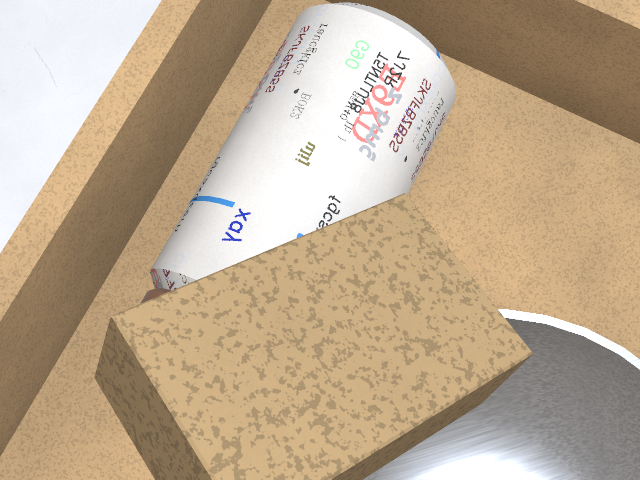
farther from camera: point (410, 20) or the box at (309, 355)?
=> point (410, 20)
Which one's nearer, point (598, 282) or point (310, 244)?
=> point (310, 244)
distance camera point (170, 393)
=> 22.4 centimeters
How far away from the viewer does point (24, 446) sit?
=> 34.2 centimeters
